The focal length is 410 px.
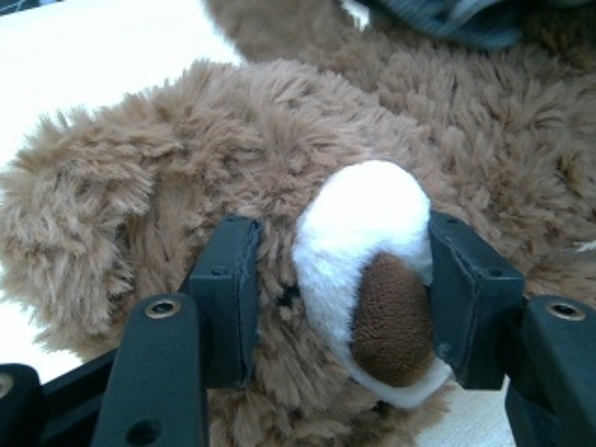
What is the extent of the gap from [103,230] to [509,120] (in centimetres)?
10.9

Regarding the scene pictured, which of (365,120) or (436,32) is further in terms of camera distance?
(436,32)

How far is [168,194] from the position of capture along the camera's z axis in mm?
88

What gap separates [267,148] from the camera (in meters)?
0.09

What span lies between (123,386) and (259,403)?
0.04 m

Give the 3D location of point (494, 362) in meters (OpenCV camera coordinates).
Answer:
(0.035, 0.025, 0.071)

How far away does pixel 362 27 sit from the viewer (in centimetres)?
12.4

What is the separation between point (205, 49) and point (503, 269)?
0.30m

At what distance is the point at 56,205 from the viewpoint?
9.0cm

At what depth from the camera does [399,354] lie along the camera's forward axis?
7.8cm

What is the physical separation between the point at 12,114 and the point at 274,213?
0.26 m

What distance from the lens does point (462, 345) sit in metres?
0.07

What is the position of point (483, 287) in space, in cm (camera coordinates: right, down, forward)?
(3.1, 1.1, 6.7)

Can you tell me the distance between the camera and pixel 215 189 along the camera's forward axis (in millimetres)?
88

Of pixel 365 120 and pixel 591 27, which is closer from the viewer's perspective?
pixel 365 120

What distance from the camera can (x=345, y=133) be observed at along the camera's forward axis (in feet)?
0.30

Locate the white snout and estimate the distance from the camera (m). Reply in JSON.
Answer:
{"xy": [364, 224], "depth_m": 0.079}
